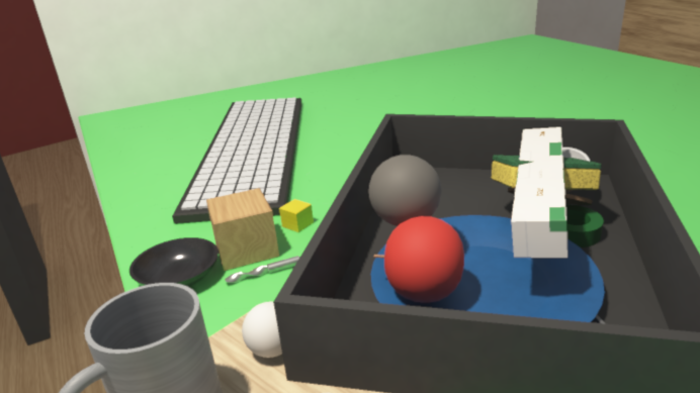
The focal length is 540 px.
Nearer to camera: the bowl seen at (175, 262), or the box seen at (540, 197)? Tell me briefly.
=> The box is nearer.
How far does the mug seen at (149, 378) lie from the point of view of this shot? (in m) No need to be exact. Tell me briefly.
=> It's 0.33 m away.
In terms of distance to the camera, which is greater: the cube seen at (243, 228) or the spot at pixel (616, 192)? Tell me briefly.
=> The spot at pixel (616, 192) is farther.
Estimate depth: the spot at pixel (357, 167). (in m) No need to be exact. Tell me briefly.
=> 0.57 m, roughly.
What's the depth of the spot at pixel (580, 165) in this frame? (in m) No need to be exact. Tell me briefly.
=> Roughly 0.52 m from the viewpoint.
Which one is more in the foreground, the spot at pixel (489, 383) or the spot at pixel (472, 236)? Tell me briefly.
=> The spot at pixel (489, 383).
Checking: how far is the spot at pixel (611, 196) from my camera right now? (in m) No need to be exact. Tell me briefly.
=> Roughly 0.62 m from the viewpoint.
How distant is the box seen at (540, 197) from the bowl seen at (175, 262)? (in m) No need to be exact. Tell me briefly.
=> Close to 0.36 m.
